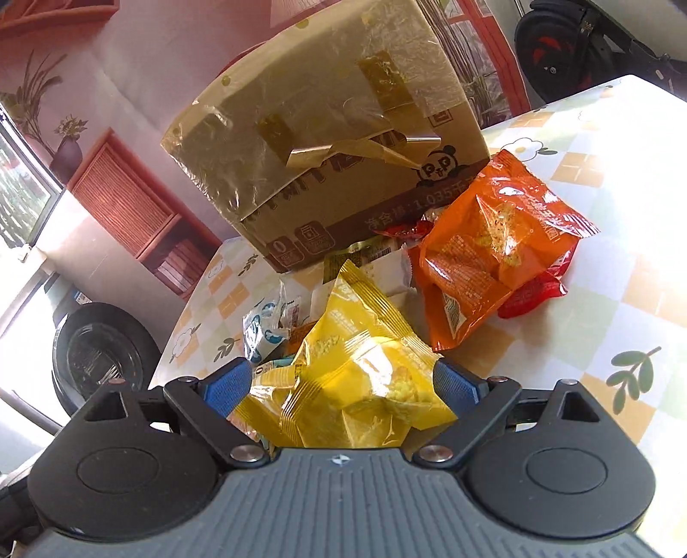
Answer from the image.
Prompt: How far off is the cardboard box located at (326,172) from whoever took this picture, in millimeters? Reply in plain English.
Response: I'd estimate 299 millimeters.

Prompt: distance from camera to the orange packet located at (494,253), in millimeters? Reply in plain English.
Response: About 172 millimeters from the camera.

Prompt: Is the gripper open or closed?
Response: The gripper is open, with its fingers wide apart.

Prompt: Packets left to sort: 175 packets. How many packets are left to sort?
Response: There are 175 packets left to sort.

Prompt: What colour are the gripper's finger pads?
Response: Dark blue

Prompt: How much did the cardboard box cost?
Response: I can't tell the box's price from the photo.

